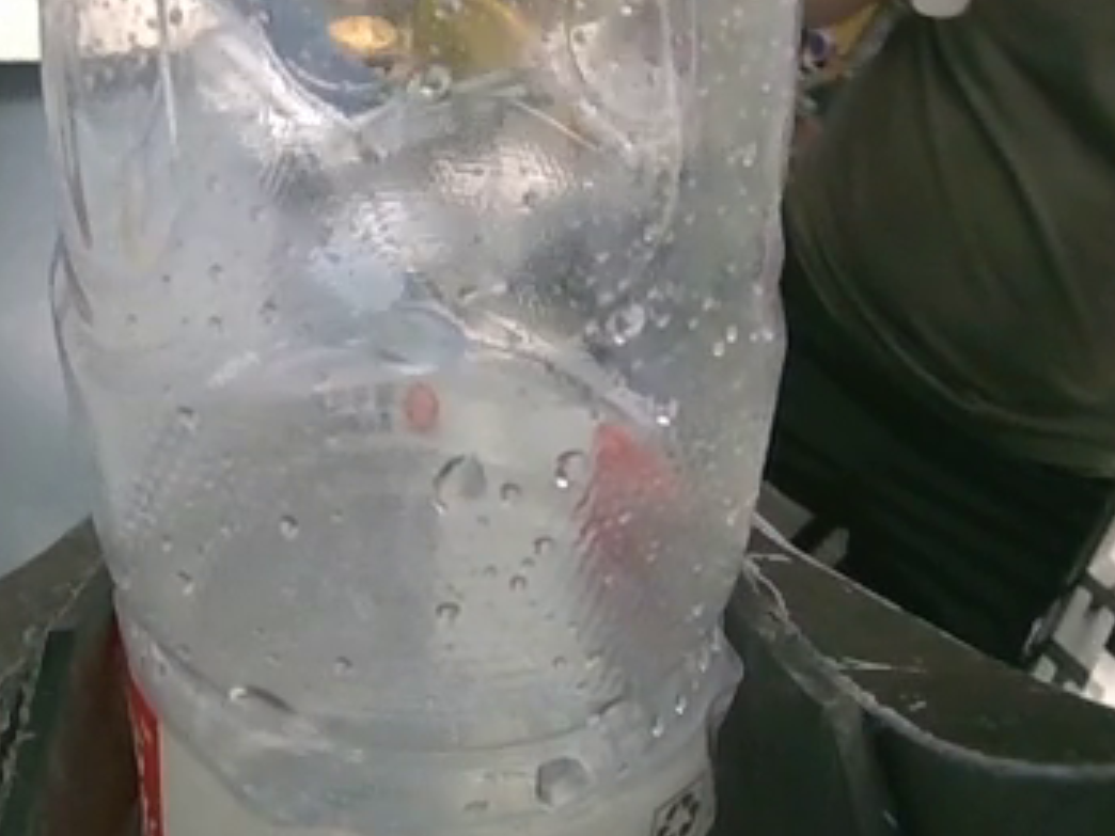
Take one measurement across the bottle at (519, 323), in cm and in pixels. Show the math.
True size ≈ 5.0 cm
Edges: (62, 323), (776, 323)
Size in pixels = 776 − 62 = 714 px
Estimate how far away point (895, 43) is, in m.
0.871
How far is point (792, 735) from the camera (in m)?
0.083
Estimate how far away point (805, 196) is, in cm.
98.3
